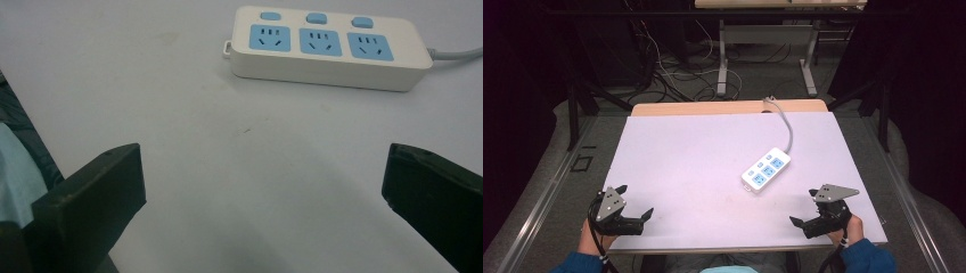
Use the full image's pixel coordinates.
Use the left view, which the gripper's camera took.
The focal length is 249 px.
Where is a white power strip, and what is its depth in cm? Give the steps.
Pixel: (328, 48)
Edge pixels: (231, 39), (429, 57)
Apparent span = sqrt((429 - 231)^2 + (57 - 39)^2) = 199 px
True span: about 16.4 cm
Distance from the camera = focal length * true span / apparent span = 249 * 16.4 / 199 = 20.5 cm
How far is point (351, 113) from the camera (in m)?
0.20
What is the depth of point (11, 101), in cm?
19.9
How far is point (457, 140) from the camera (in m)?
0.19
